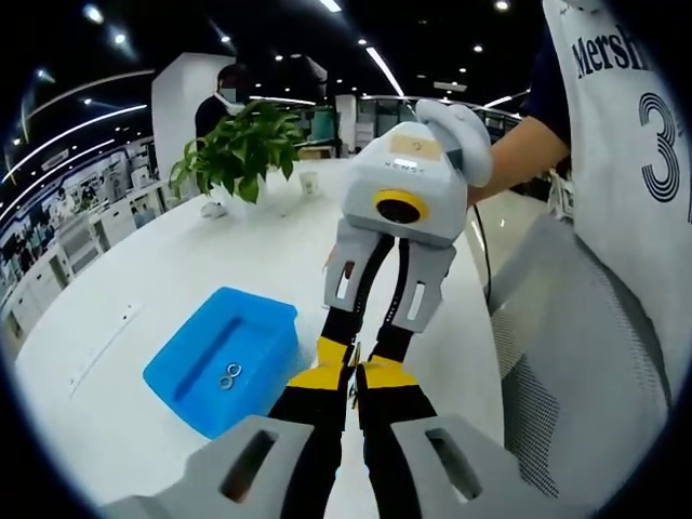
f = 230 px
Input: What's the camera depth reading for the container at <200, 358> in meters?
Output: 0.220 meters
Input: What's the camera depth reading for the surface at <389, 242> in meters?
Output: 0.168 meters
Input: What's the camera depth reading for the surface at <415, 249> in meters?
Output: 0.151 meters
